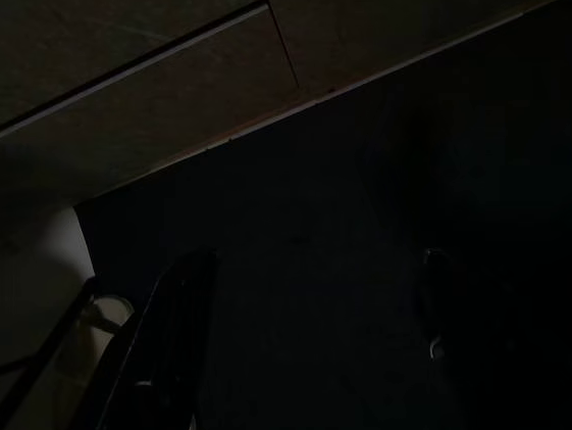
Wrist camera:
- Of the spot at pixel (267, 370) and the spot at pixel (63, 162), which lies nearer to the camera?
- the spot at pixel (63, 162)
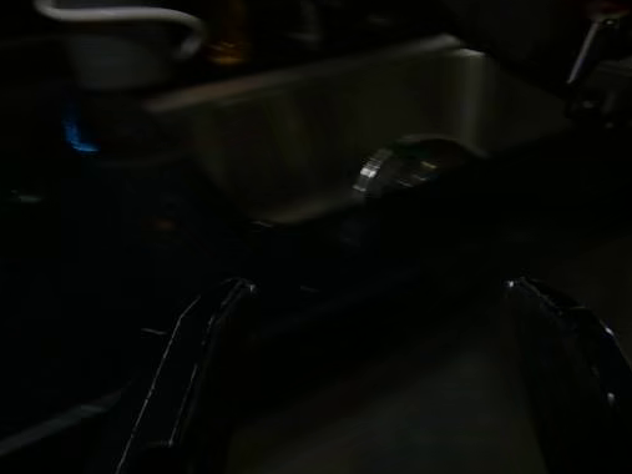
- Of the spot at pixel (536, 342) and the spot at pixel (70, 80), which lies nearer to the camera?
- the spot at pixel (536, 342)
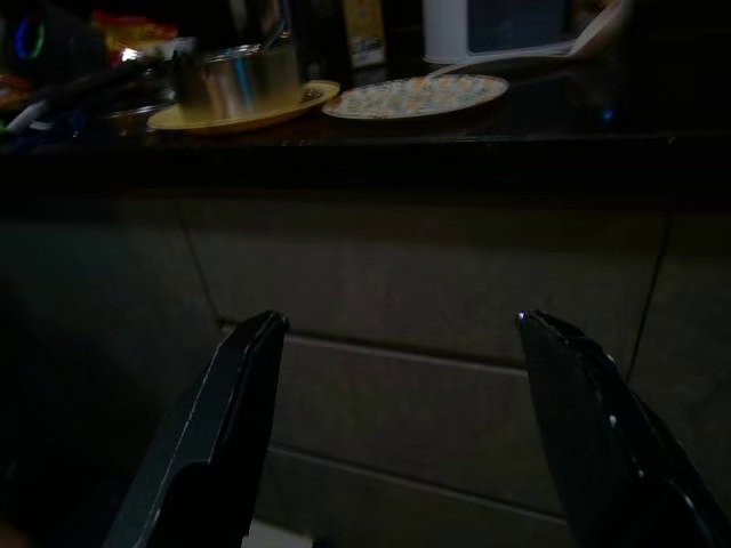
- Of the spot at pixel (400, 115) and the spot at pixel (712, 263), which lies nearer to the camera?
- the spot at pixel (712, 263)
